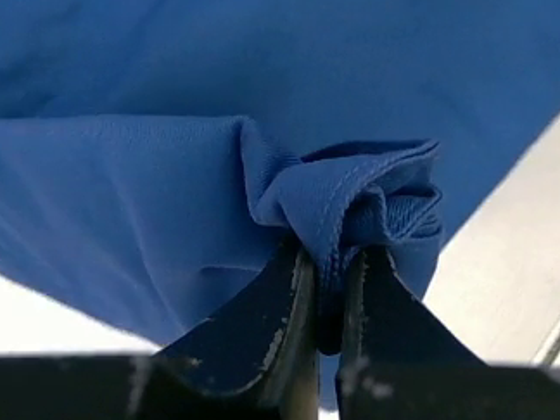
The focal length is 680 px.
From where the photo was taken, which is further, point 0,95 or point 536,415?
point 0,95

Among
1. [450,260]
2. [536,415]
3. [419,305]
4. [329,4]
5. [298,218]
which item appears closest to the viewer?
[536,415]

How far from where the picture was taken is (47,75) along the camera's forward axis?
13.96 inches

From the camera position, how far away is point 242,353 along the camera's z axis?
0.080 meters

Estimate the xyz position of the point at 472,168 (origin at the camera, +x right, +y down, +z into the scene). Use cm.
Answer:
(10.7, -2.3, 36.8)

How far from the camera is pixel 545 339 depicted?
0.417 metres

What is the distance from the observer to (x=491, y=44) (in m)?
0.355

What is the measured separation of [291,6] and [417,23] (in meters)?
0.067

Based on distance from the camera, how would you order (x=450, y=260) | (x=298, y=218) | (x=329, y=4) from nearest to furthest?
(x=298, y=218) → (x=329, y=4) → (x=450, y=260)

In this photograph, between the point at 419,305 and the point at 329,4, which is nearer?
the point at 419,305

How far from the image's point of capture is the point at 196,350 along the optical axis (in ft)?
0.269

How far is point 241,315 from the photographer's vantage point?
0.307ft

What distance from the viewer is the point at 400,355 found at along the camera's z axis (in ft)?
0.256

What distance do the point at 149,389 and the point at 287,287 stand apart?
0.068 metres

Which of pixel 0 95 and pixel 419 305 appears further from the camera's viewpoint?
pixel 0 95

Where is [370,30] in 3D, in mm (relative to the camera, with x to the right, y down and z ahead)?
(48, -94, 349)

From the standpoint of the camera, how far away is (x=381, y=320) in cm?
9.0

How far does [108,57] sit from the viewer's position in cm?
35.3

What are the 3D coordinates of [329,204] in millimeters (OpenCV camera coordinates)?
(9, -1, 124)

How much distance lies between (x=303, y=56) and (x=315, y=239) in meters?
0.240

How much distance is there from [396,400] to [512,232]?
39.7 centimetres

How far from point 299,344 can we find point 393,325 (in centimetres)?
1.3

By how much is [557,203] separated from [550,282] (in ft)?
0.165
